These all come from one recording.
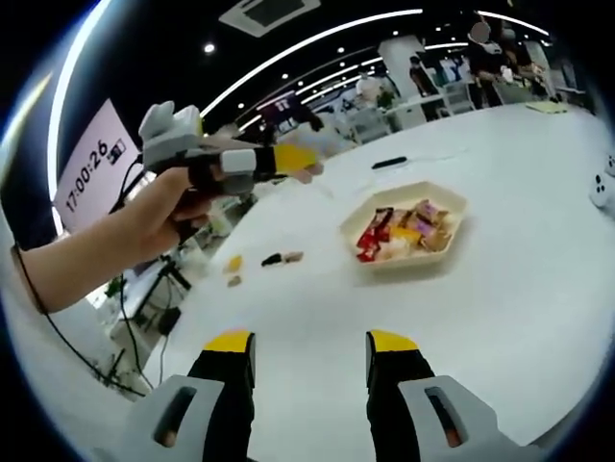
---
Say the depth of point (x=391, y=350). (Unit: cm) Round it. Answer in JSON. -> {"value_cm": 8}
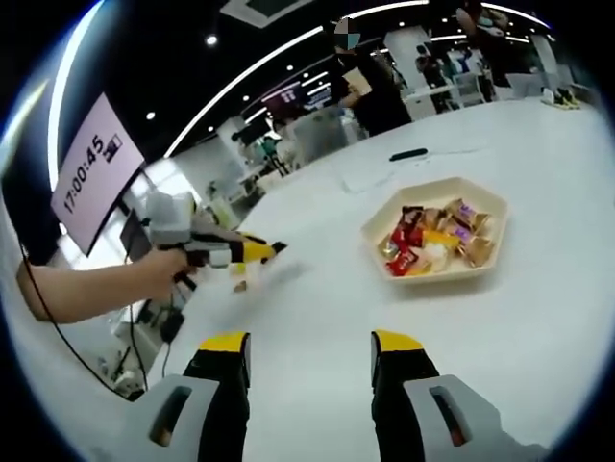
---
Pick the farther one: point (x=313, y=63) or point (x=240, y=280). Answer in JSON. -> {"value": "point (x=313, y=63)"}
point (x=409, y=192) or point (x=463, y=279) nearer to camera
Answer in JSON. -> {"value": "point (x=463, y=279)"}
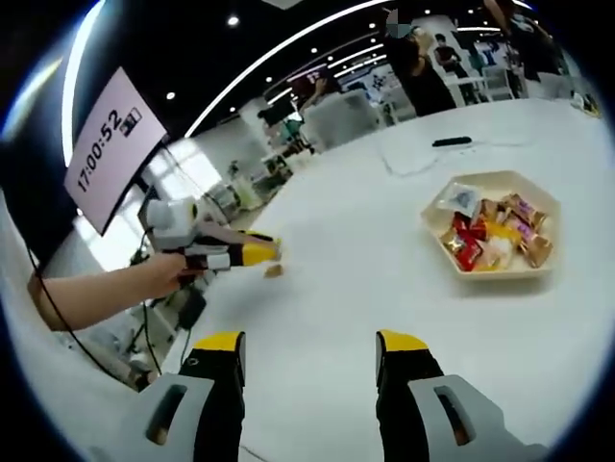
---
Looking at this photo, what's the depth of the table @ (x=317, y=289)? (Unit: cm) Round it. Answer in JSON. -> {"value_cm": 29}
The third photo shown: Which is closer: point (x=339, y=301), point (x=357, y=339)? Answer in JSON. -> {"value": "point (x=357, y=339)"}
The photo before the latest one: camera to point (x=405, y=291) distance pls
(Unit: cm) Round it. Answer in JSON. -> {"value_cm": 21}
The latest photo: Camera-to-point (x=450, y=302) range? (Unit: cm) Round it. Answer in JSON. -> {"value_cm": 17}
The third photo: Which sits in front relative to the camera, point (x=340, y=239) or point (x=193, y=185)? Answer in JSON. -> {"value": "point (x=340, y=239)"}
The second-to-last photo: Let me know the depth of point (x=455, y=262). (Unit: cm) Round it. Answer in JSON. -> {"value_cm": 19}
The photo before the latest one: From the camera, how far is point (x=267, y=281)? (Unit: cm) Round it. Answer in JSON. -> {"value_cm": 38}
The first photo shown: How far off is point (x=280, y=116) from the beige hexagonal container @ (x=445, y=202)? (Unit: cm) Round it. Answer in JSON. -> {"value_cm": 282}
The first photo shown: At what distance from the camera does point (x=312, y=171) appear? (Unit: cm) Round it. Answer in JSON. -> {"value_cm": 21}
